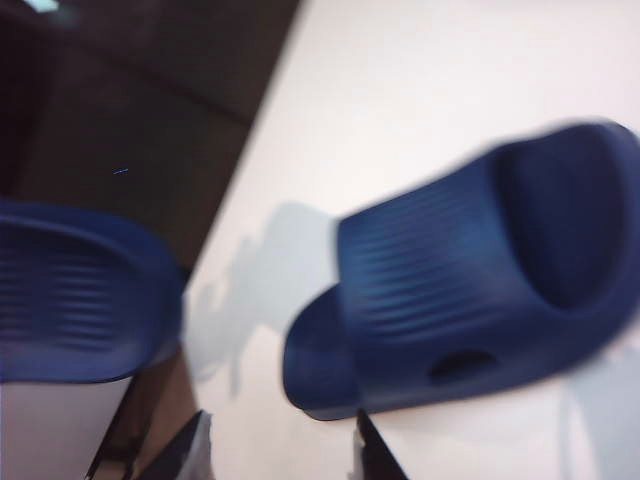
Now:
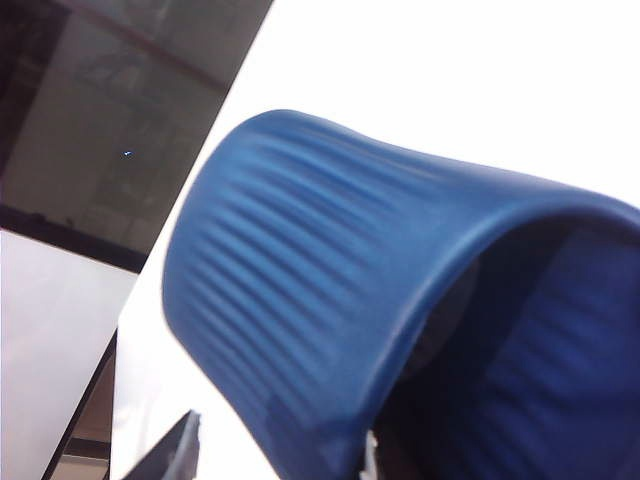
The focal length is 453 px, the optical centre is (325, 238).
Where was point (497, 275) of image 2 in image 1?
hidden
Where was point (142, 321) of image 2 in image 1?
[206, 311]
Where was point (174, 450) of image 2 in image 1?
on the gripper
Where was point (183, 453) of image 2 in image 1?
on the gripper
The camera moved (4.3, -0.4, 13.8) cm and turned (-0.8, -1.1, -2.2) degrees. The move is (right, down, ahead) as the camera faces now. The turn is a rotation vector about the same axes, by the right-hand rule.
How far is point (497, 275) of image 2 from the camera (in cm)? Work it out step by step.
Same point in image 1: hidden, so can't triangulate
Estimated depth ≈ 16.5 cm
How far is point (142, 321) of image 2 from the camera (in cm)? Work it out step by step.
Same point in image 1: (206, 311)
Lens distortion: small
With the camera's turn undone = (206, 311) rotated by (0.8, 1.1, 2.2) degrees = (213, 300)
Disparity in x = 213 - 142 = 71 px
Pixels from centre = 213 - 325 = -112 px
Depth = (focal length · move right - pixels from centre · move ahead) / disparity = (453 · 4.3 - (-112) · 13.8) / 71 = (1947.9 - (-1545.6)) / 71 = 3493.5 / 71 = 49.2 cm
